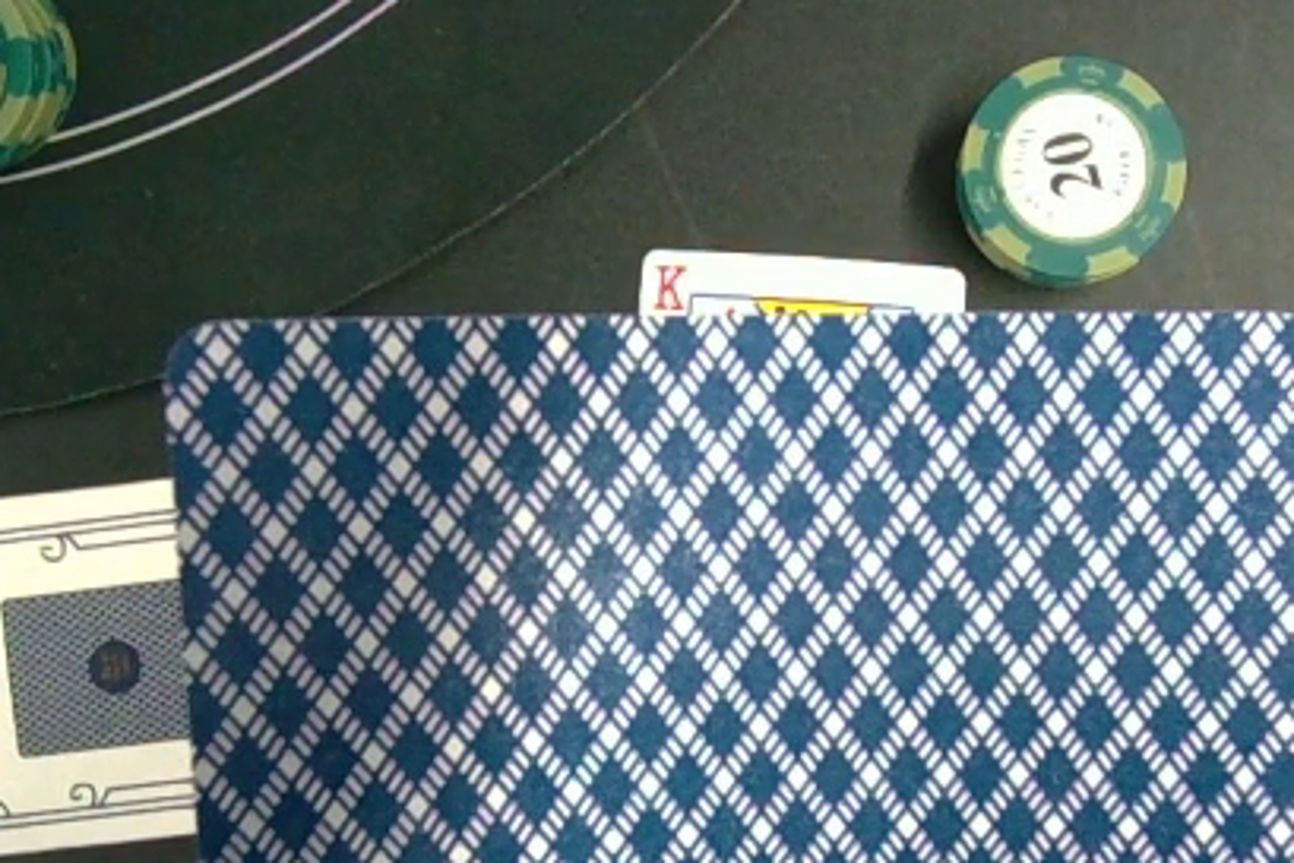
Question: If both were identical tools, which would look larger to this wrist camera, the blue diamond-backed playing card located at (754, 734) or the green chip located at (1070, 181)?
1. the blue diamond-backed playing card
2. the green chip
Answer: 1

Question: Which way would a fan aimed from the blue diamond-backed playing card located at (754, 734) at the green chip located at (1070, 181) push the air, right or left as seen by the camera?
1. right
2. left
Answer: 1

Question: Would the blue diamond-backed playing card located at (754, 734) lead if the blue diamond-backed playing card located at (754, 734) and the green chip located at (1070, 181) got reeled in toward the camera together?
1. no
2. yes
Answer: 2

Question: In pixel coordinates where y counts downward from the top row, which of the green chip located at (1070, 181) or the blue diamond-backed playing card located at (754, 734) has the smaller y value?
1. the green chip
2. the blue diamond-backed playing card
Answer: 1

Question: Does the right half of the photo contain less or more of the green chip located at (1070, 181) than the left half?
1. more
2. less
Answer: 1

